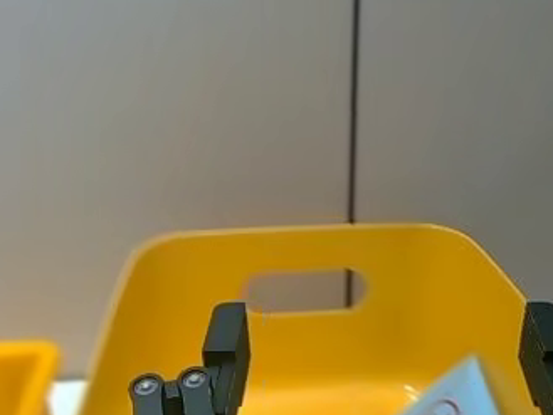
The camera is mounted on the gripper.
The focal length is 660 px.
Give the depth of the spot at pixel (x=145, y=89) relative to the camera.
40.2 centimetres from the camera.
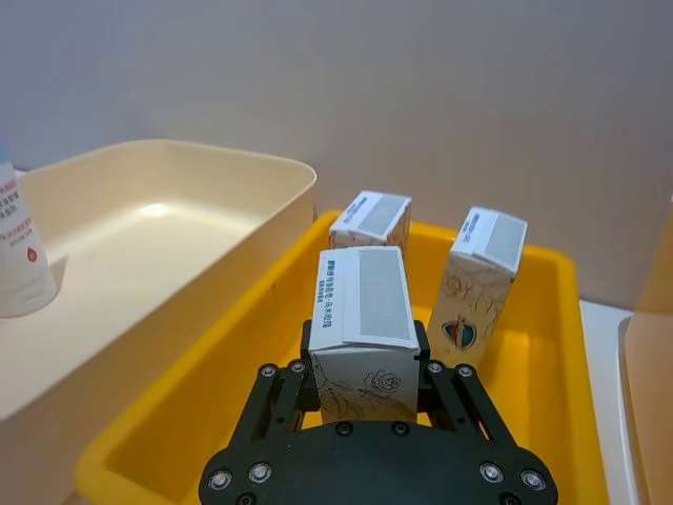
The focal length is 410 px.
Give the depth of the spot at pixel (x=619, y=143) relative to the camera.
28.9 centimetres from the camera.
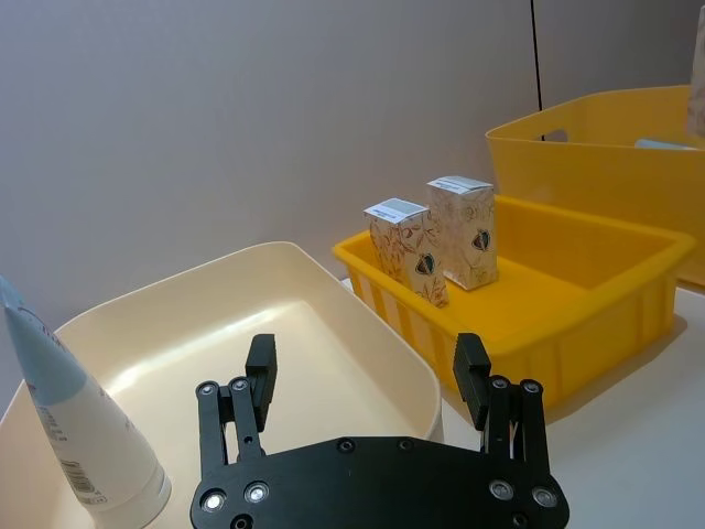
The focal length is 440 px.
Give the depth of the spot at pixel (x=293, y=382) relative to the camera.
37.0 centimetres from the camera.
